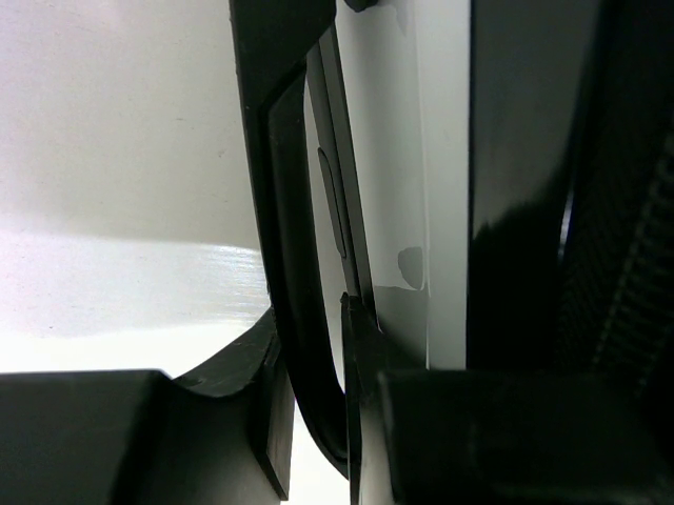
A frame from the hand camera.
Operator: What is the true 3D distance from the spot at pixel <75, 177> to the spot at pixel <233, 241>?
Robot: Approx. 2.0 inches.
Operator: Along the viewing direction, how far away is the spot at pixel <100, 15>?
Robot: Approx. 3.9 inches.
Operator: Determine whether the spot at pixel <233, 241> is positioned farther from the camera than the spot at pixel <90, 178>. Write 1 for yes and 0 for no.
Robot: 1
